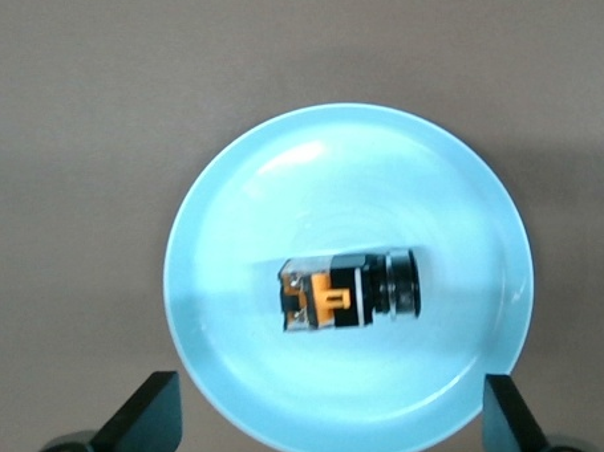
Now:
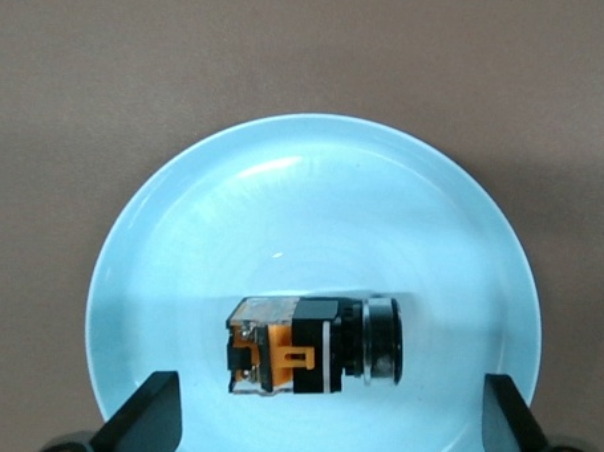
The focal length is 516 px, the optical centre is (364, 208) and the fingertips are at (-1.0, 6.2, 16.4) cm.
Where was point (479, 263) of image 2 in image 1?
[480, 221]
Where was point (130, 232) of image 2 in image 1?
[194, 212]
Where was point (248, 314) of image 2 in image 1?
[294, 269]
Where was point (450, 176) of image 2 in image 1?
[451, 148]
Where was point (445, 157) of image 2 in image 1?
[446, 132]
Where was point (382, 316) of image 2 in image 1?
[402, 263]
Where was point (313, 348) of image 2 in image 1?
[348, 290]
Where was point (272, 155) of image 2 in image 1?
[302, 141]
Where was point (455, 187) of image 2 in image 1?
[456, 157]
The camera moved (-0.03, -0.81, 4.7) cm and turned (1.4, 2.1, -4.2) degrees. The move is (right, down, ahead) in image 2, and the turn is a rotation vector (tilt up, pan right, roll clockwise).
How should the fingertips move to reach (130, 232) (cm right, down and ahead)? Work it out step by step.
In image 1: (194, 212)
Lens distortion: small
Without the rotation = (194, 212) rotated by (-1.4, -2.1, 4.2) degrees = (172, 211)
Disparity in x = 172 - 130 = 42 px
Pixels from centre = 172 - 364 = -192 px
Depth = (focal length · move right - pixels from centre · move ahead) / disparity = (516 · (-0.03) - (-192) · 4.7) / 42 = (-15.48 - (-902.4)) / 42 = 886.92 / 42 = 21.1 cm
Right of the camera = (x - centre x) · depth / focal length = (130 - 364) · 21.1 / 516 = -9.6 cm
Down from the camera = (y - centre y) · depth / focal length = (232 - 208) · 21.1 / 516 = 1.0 cm
Offset = (right, down, depth) - fingertips = (-9.6, 1.0, 21.1) - (-1.0, 6.2, 16.4) = (-8.6, -5.2, 4.7) cm
Between the fingers? no
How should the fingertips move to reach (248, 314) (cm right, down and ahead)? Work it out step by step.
In image 1: (294, 269)
Lens distortion: small
Without the rotation = (294, 269) rotated by (-1.4, -2.1, 4.2) degrees = (270, 276)
Disparity in y = 276 - 314 = -38 px
Pixels from centre = 276 - 208 = 68 px
Depth = (focal length · move down - pixels from centre · move ahead) / disparity = (516 · (-0.81) - 68 · 4.7) / (-38) = (-417.96 - 319.6) / (-38) = -737.56 / (-38) = 19.4 cm
Right of the camera = (x - centre x) · depth / focal length = (248 - 364) · 19.4 / 516 = -4.4 cm
Down from the camera = (y - centre y) · depth / focal length = (314 - 208) · 19.4 / 516 = 4.0 cm
Offset = (right, down, depth) - fingertips = (-4.4, 4.0, 19.4) - (-1.0, 6.2, 16.4) = (-3.4, -2.2, 3.0) cm
Between the fingers? no
